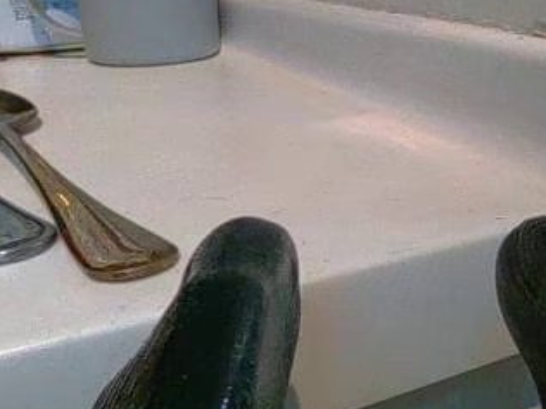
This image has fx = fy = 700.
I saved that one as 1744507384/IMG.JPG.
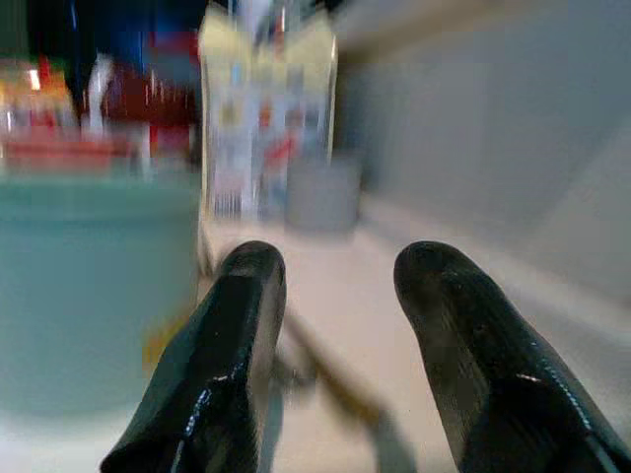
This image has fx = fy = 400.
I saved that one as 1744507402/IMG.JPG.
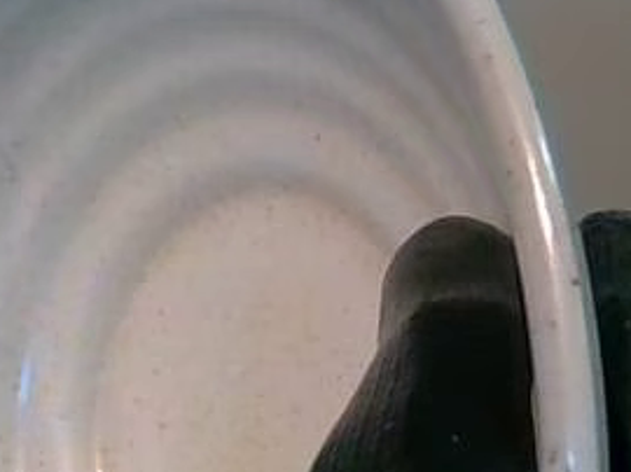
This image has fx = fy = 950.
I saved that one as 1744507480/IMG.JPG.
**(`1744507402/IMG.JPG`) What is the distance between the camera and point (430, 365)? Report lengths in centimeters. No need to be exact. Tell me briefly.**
Point (430, 365) appears at a camera distance of 9 cm.

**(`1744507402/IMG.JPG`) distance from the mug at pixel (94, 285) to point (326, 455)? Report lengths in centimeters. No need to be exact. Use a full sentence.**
The straight-line distance between the mug at pixel (94, 285) and point (326, 455) is 10 cm.

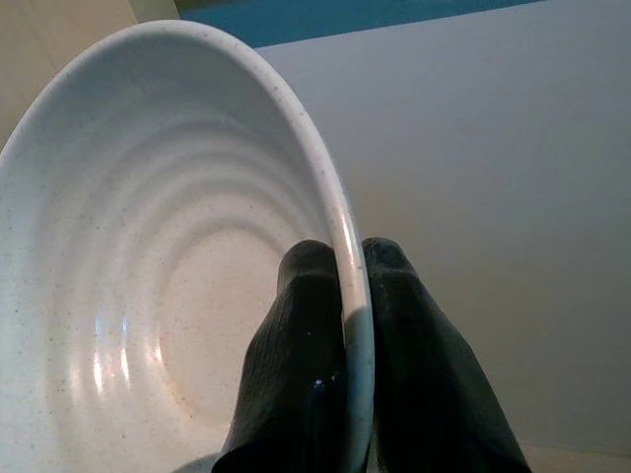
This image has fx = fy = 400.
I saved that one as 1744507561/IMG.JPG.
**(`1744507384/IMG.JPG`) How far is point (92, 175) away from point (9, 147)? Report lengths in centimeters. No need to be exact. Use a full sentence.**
A string stretched from point (92, 175) to point (9, 147) would measure 3 cm.

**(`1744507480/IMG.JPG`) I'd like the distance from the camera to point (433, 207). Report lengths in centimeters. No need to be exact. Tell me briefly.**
The image puts point (433, 207) at a depth of 12 cm.

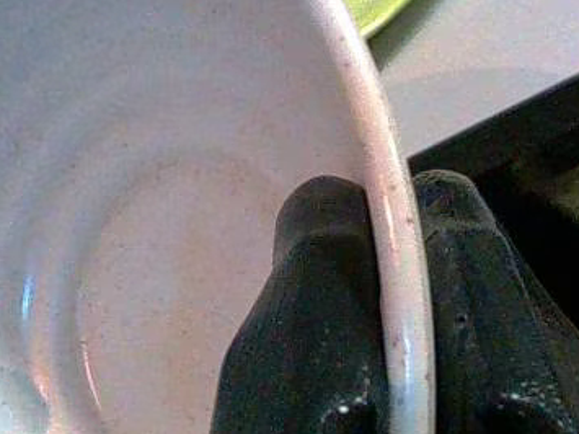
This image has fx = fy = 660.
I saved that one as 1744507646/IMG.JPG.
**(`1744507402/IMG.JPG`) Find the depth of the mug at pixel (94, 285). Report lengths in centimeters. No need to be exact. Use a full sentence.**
Relative to the camera, the mug at pixel (94, 285) sits at a depth of 13 cm.

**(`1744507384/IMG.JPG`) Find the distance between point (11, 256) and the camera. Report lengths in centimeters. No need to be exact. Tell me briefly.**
The distance between the lens and point (11, 256) is 16 cm.

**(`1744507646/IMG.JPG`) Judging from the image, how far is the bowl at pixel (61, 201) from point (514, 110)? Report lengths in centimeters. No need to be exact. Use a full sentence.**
The 3D distance between the bowl at pixel (61, 201) and point (514, 110) comes to 12 cm.

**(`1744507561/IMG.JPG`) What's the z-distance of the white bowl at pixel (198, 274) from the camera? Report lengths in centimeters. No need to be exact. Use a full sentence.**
Measured from the camera, the white bowl at pixel (198, 274) is 15 cm away.

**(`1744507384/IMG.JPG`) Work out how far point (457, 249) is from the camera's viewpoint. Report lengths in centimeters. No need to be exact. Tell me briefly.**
Point (457, 249) has a depth from the camera of 16 cm.

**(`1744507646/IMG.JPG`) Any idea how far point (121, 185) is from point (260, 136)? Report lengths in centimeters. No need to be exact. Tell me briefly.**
The estimated distance from point (260, 136) to point (121, 185) is 4 cm.

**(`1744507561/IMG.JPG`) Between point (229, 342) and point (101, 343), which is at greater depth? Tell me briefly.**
For point (229, 342) versus point (101, 343), the deeper object is point (101, 343).

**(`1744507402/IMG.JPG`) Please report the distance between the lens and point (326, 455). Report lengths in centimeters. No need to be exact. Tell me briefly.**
The z-distance from the camera to point (326, 455) is 14 cm.

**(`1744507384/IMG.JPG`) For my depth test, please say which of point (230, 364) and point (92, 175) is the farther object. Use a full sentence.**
Between point (92, 175) and point (230, 364), the one that lies farther from the camera is point (92, 175).

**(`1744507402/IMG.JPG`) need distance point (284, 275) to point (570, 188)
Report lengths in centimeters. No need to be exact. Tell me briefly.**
The estimated distance from point (570, 188) to point (284, 275) is 17 cm.

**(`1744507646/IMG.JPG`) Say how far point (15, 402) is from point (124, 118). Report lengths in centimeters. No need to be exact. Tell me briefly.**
Point (15, 402) and point (124, 118) are 7 cm apart.

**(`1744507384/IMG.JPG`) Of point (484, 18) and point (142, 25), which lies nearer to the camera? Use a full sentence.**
Comparing how far point (484, 18) and point (142, 25) are from the camera, the nearer is point (484, 18).

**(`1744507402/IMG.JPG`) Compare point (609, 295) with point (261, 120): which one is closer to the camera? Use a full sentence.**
Point (609, 295) and point (261, 120) differ in depth, and the closer of them is point (609, 295).

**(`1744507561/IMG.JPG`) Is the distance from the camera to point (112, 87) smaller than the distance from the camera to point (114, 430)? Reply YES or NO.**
YES

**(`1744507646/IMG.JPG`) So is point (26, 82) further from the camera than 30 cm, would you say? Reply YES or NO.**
NO

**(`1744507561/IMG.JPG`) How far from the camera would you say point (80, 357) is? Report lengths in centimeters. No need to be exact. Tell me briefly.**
In camera coordinates, point (80, 357) has a depth of 16 cm.

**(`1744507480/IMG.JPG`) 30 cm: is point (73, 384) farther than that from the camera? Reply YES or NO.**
NO

